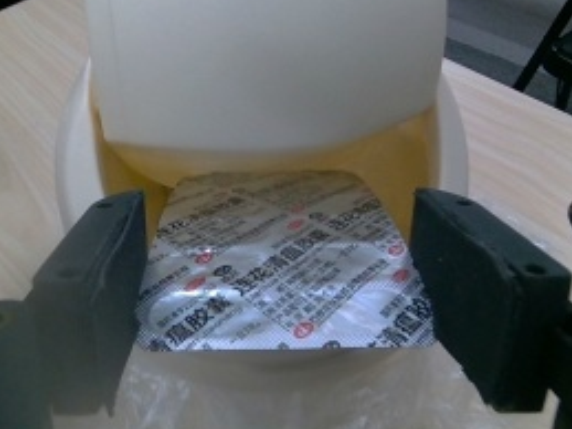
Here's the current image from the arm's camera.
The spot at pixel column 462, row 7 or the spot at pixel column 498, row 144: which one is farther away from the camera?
the spot at pixel column 462, row 7

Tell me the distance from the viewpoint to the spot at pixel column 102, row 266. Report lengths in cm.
approx. 7.3 cm

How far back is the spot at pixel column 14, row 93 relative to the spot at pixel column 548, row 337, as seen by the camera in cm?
approx. 31.9 cm

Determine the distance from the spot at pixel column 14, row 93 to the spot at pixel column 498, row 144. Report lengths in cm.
approx. 39.8 cm

